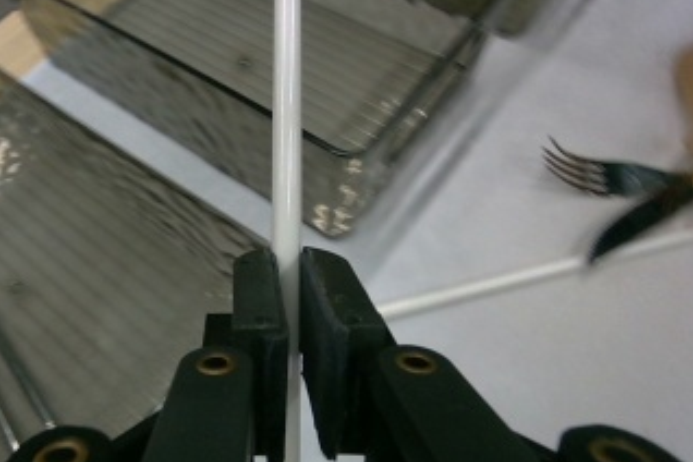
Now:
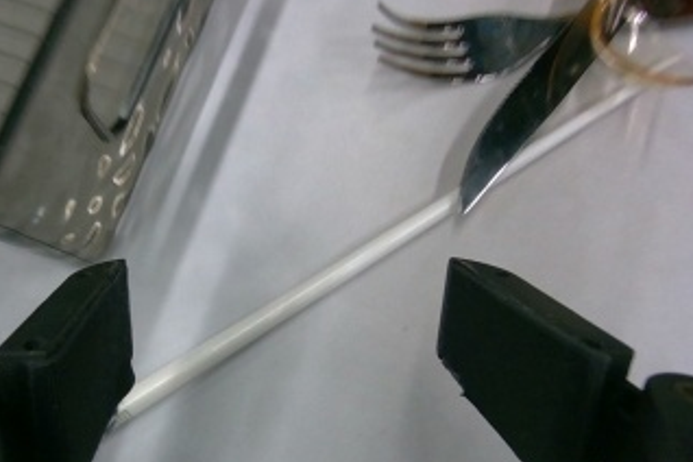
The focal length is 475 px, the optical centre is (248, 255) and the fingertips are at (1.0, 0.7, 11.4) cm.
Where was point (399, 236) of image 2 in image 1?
[536, 272]
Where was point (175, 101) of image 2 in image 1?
[406, 164]
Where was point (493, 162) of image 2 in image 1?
[613, 244]
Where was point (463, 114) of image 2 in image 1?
[595, 213]
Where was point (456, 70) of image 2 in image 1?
[597, 189]
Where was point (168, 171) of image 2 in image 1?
[394, 202]
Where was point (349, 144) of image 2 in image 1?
[513, 214]
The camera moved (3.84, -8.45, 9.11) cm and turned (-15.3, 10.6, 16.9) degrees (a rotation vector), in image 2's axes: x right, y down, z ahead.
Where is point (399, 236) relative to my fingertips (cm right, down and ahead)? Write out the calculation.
Match in image 1: (536, 272)
Lens distortion: small
Corrected for the turn = (536, 272) rotated by (15.3, -10.6, -16.9) degrees = (413, 79)
Parallax in y = 79 - 236 = -157 px
Pixels from centre = 79 - 255 = -176 px
Depth = (focal length * move down - pixels from centre * move ahead) / parallax = (475 * (-8.45) - (-176) * 9.11) / (-157) = (-4013.75 - (-1603.36)) / (-157) = -2410.39 / (-157) = 15.4 cm
Right of the camera = (x - centre x) * depth / focal length = (399 - 248) * 15.4 / 475 = 4.9 cm
Down from the camera = (y - centre y) * depth / focal length = (236 - 255) * 15.4 / 475 = -0.6 cm
From the fingertips = (right, down, depth) - fingertips = (4.9, -0.6, 15.4) - (1.0, 0.7, 11.4) = (3.9, -1.3, 4.0) cm
Is that point where the fingertips would close? no
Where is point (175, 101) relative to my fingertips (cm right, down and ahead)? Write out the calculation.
Match in image 1: (406, 164)
Lens distortion: small
Corrected for the turn = (406, 164) rotated by (15.3, -10.6, -16.9) degrees = (271, -3)
Parallax in y = -3 - 101 = -104 px
Pixels from centre = -3 - 255 = -258 px
Depth = (focal length * move down - pixels from centre * move ahead) / parallax = (475 * (-8.45) - (-258) * 9.11) / (-104) = (-4013.75 - (-2350.38)) / (-104) = -1663.37 / (-104) = 16.0 cm
Right of the camera = (x - centre x) * depth / focal length = (175 - 248) * 16.0 / 475 = -2.5 cm
Down from the camera = (y - centre y) * depth / focal length = (101 - 255) * 16.0 / 475 = -5.2 cm
From the fingertips = (right, down, depth) - fingertips = (-2.5, -5.2, 16.0) - (1.0, 0.7, 11.4) = (-3.5, -5.9, 4.6) cm
Is that point where the fingertips would close? no
